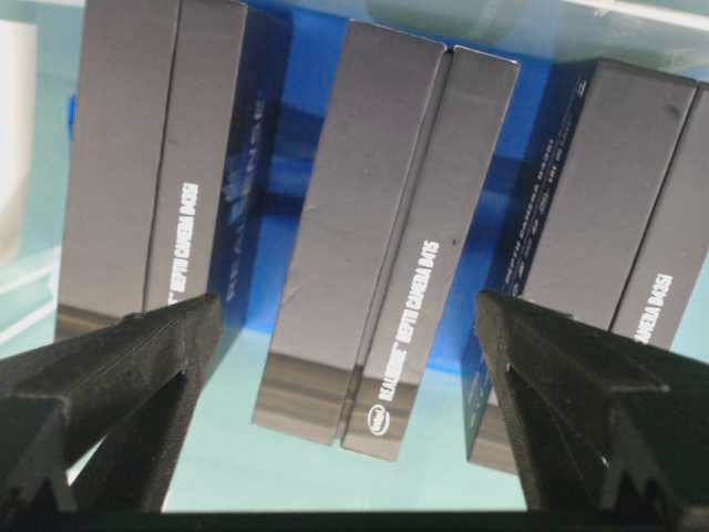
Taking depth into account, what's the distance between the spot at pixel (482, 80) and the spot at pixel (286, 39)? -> 11.0cm.
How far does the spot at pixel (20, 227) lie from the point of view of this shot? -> 30.1cm.
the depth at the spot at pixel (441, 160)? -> 23.0cm.
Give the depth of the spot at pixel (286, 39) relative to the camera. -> 30.1cm.
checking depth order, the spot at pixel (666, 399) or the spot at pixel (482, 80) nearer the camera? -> The spot at pixel (666, 399).
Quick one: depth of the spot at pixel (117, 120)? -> 23.8cm.
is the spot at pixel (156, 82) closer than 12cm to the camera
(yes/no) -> No.
